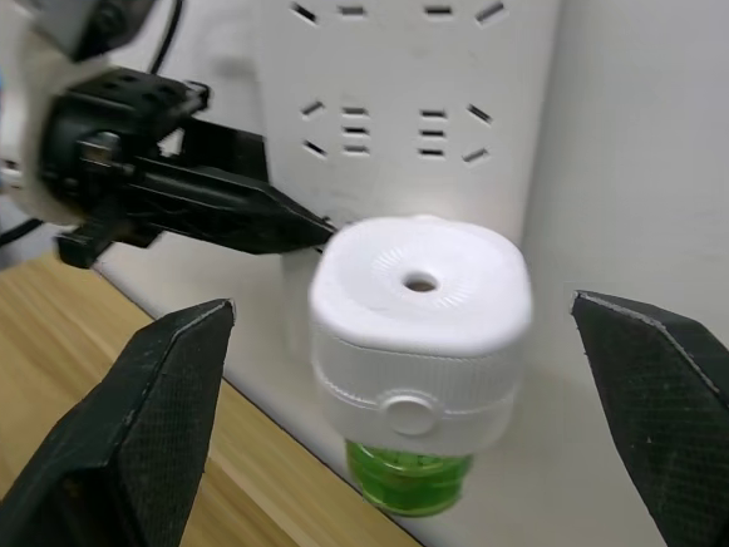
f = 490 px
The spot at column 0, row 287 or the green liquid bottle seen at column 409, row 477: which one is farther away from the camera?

the spot at column 0, row 287

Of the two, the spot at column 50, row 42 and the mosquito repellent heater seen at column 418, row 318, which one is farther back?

the spot at column 50, row 42

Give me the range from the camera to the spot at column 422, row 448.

about 4.7 inches

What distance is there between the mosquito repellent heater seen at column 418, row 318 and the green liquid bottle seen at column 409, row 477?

about 2.2 inches

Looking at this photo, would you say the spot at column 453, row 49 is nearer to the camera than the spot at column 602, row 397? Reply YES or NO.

NO

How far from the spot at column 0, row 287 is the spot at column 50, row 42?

about 19.0 inches

